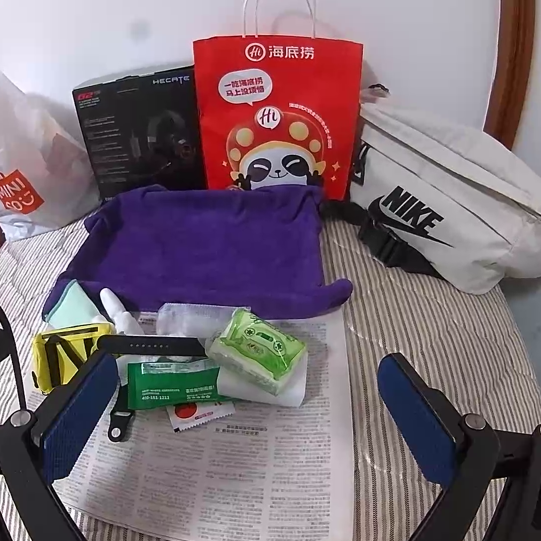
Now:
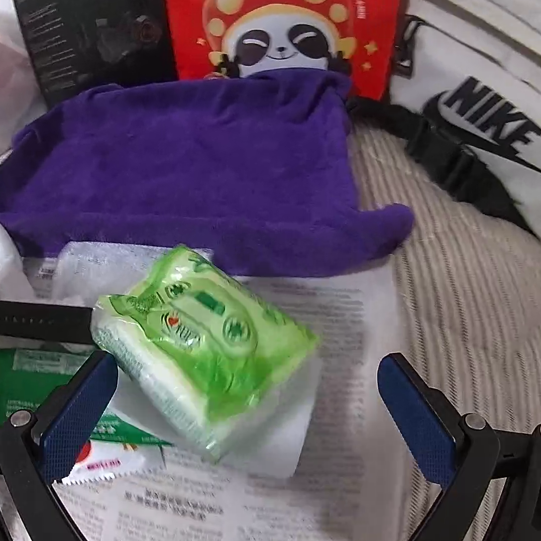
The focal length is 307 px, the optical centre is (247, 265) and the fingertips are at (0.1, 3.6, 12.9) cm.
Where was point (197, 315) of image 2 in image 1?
[262, 342]
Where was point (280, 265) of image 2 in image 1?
[282, 314]
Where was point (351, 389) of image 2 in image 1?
[322, 368]
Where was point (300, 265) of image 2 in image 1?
[291, 313]
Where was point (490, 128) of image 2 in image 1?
[410, 218]
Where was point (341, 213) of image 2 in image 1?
[312, 289]
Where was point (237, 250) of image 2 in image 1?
[260, 306]
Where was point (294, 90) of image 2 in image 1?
[286, 200]
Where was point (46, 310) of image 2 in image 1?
[162, 340]
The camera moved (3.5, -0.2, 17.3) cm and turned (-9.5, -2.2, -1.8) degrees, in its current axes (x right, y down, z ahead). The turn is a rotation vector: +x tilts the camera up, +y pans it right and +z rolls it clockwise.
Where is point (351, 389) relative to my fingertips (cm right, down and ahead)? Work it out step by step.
In image 1: (322, 368)
Lens distortion: significant, but it mostly cancels in the depth
Without the rotation = (322, 368) rotated by (9.5, 2.2, 1.8) degrees = (329, 317)
Disparity in y = 317 - 389 = -72 px
Pixels from centre = 317 - 265 = 52 px
Depth = (focal length * move down - pixels from centre * move ahead) / disparity = (307 * (-0.2) - 52 * 17.3) / (-72) = (-61.4 - 899.6) / (-72) = -961 / (-72) = 13.3 cm
Right of the camera ~ 5.0 cm
Down from the camera ~ 5.9 cm
Offset = (right, down, depth) - fingertips = (5.0, 5.9, 13.3) - (0.1, 3.6, 12.9) = (4.9, 2.3, 0.4) cm
Between the fingers? no
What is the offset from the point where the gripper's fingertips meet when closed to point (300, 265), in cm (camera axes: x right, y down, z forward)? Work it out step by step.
In image 1: (291, 313)
Lens distortion: small
Without the rotation = (291, 313) rotated by (9.5, 2.2, 1.8) degrees = (302, 263)
Disparity in x = 302 - 300 = 2 px, too small to triangulate
Depth by eye ~ 16.5 cm
Right of the camera = (x - centre x) * depth / focal length = (300 - 247) * 16.5 / 307 = 2.8 cm
Down from the camera = (y - centre y) * depth / focal length = (265 - 265) * 16.5 / 307 = 0.0 cm
Offset = (right, down, depth) - fingertips = (2.8, 0.0, 16.5) - (0.1, 3.6, 12.9) = (2.7, -3.6, 3.6) cm
Between the fingers? no
